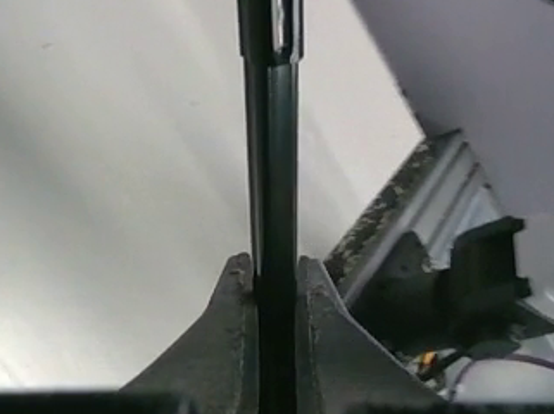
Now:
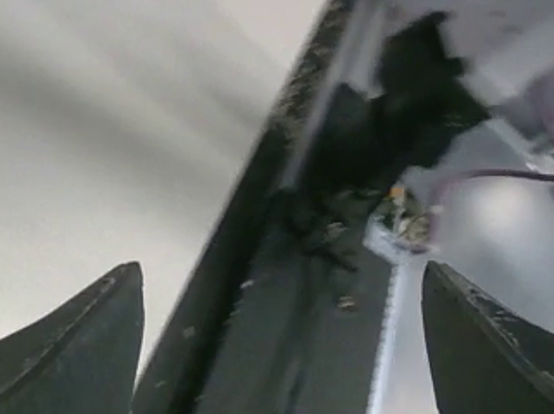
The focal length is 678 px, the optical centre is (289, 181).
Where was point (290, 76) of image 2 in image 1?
[365, 210]
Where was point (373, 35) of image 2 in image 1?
[451, 187]
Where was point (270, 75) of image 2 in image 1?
[347, 205]
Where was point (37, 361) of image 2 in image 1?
on the gripper
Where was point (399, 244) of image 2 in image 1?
hidden
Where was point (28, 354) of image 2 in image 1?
on the gripper
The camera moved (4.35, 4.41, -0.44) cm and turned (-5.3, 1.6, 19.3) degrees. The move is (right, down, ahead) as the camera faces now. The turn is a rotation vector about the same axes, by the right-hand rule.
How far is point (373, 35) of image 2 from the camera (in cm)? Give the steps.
In image 1: (451, 187)
Lens distortion: small
With the camera's turn undone = (451, 187) rotated by (5.3, -1.6, -19.3) degrees = (415, 75)
Disparity in x = 415 - 373 = 42 px
Pixels from centre = 415 - 289 = 126 px
Depth = (focal length · move right - pixels from centre · move ahead) / disparity = (678 · 4.35 - 126 · (-0.44)) / 42 = (2949.3 - (-55.44)) / 42 = 3004.74 / 42 = 71.5 cm
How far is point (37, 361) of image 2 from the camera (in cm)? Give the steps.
In image 1: it moves with the camera, so can't triangulate
Depth by eye ≈ 8.9 cm
